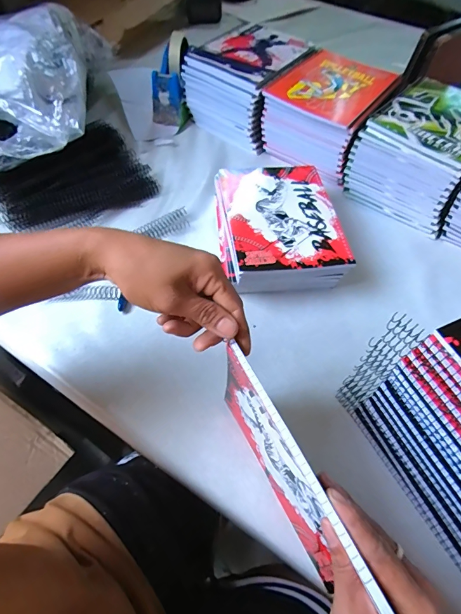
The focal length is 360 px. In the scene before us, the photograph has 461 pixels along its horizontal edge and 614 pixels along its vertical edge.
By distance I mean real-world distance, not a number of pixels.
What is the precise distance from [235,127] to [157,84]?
157mm

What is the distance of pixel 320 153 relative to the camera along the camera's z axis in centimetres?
59.6

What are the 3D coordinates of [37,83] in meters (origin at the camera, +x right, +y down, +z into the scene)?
(-0.262, -0.304, 0.495)

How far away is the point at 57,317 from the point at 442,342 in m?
0.426

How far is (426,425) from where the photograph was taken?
311 mm

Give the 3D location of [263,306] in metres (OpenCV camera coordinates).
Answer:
(0.043, -0.001, 0.477)

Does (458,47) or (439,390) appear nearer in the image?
(439,390)

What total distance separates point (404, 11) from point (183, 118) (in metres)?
1.395

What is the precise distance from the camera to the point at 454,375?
10.78 inches

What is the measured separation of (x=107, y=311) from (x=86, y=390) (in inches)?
4.07

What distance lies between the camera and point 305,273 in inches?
17.72

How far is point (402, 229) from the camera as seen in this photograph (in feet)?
1.866

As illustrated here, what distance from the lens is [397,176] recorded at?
21.27 inches

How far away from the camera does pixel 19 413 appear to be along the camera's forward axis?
54.6 cm

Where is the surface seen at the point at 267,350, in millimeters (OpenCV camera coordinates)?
(45, 53, 446)

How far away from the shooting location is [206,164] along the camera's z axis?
24.82 inches

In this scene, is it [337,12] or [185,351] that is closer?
[185,351]

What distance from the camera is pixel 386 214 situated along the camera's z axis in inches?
22.80

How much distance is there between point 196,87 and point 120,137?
0.165 meters

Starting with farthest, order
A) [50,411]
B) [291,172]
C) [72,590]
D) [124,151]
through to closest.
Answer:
[50,411] → [124,151] → [291,172] → [72,590]

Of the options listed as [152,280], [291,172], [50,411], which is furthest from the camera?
[50,411]

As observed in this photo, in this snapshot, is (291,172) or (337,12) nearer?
(291,172)

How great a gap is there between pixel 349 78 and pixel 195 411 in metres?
0.570
